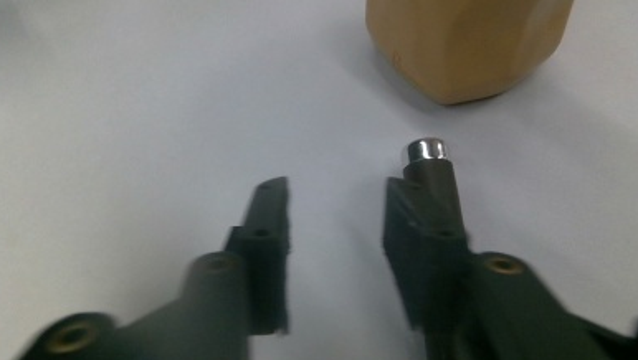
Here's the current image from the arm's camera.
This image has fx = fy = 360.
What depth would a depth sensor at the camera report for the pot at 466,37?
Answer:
0.133 metres
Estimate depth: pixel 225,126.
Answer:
0.183 metres
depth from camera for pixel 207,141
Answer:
0.180 metres
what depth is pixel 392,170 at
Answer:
0.157 metres
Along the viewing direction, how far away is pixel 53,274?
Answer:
0.160 metres
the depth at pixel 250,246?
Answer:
0.074 metres
